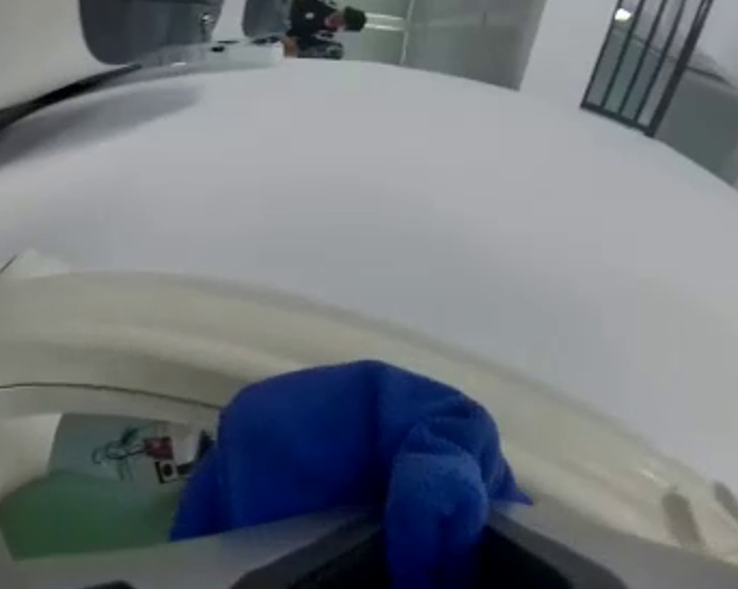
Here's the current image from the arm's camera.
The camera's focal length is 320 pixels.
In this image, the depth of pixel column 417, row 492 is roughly 7.6 centimetres.
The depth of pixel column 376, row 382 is 10.8 centimetres.
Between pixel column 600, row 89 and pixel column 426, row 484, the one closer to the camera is pixel column 426, row 484.
